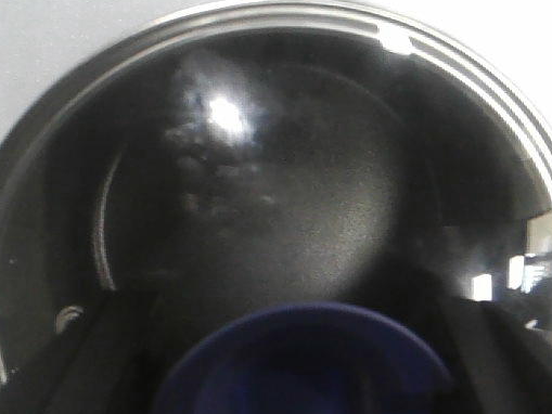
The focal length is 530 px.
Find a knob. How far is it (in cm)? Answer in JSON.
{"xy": [303, 389], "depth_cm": 10.6}
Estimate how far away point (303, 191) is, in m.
0.218
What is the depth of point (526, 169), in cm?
14.3
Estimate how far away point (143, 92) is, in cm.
19.6
